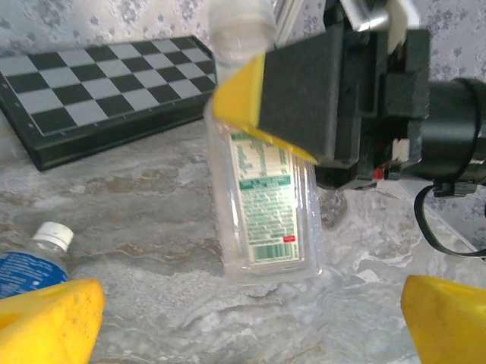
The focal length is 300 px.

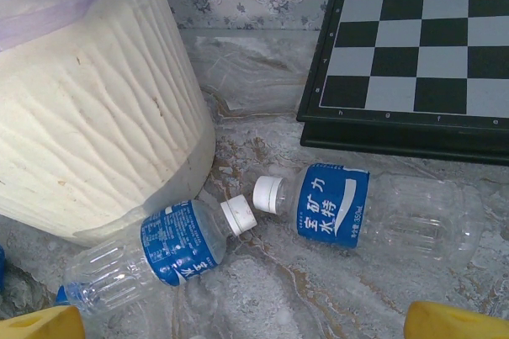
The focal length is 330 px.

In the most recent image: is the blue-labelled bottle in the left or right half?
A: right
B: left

A: right

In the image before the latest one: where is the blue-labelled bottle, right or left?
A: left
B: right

A: left

